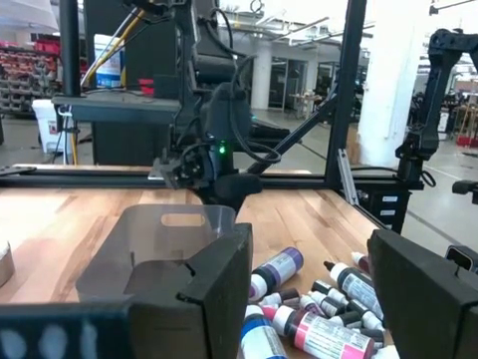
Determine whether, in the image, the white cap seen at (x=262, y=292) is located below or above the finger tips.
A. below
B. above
A
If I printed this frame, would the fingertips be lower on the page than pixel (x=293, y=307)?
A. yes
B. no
B
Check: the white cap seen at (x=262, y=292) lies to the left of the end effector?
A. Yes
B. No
A
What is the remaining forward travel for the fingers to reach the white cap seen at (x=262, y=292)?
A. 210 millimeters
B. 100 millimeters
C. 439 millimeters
A
